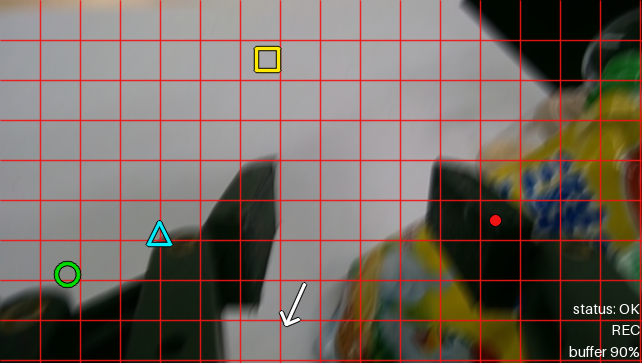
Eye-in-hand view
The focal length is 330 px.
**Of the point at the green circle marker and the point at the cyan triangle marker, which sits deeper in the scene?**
point at the cyan triangle marker

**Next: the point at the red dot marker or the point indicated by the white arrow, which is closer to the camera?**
point at the red dot marker

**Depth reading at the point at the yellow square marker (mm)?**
315

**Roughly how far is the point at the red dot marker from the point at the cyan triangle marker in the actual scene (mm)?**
186

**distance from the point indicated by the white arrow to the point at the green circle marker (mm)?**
121

